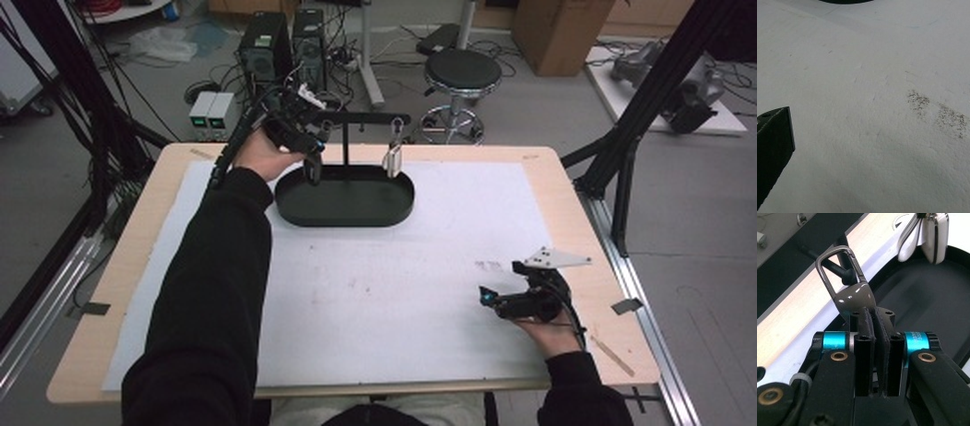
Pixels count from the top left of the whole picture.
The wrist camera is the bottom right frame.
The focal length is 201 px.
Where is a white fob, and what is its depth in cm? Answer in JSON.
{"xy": [932, 232], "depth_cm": 20.8}
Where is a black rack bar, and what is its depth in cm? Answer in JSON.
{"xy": [766, 288], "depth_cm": 11.6}
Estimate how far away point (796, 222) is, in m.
1.33
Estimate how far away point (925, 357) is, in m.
0.07
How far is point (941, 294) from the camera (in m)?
0.28
